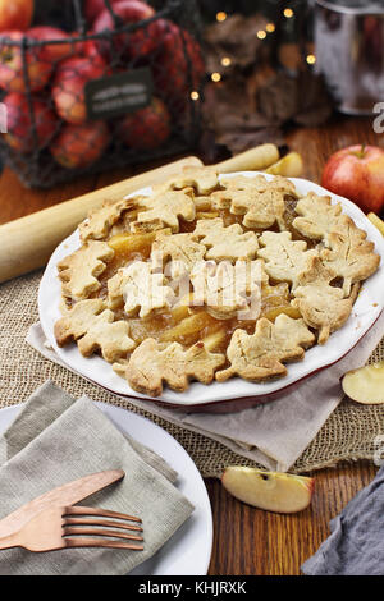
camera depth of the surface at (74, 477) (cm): 71.5
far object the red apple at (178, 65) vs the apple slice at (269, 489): red apple
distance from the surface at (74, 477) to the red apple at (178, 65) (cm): 52.4
